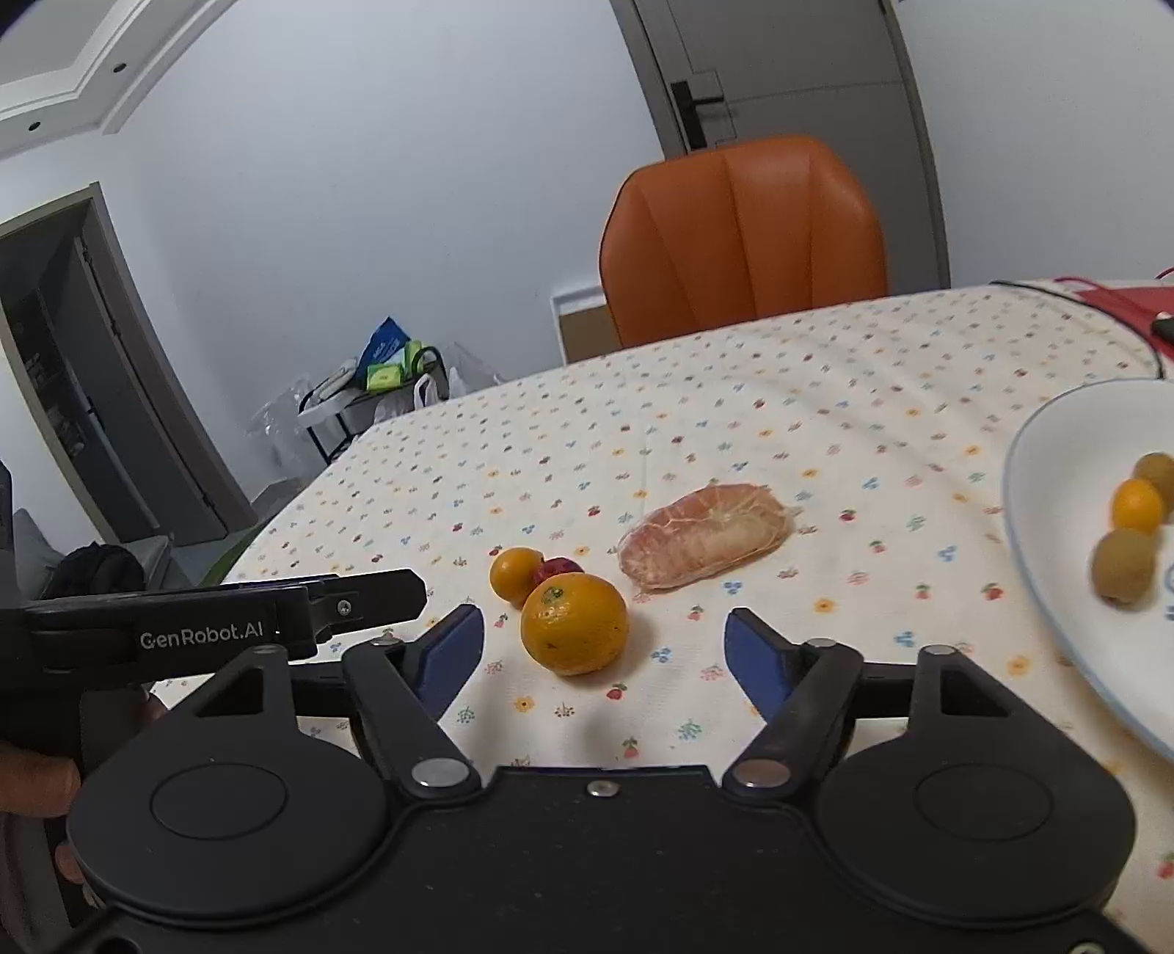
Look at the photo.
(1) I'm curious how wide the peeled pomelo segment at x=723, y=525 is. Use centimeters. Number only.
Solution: 3.6
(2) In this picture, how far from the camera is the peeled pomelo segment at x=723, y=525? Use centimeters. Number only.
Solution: 22.1
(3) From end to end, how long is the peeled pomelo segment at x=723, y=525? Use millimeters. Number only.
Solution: 72
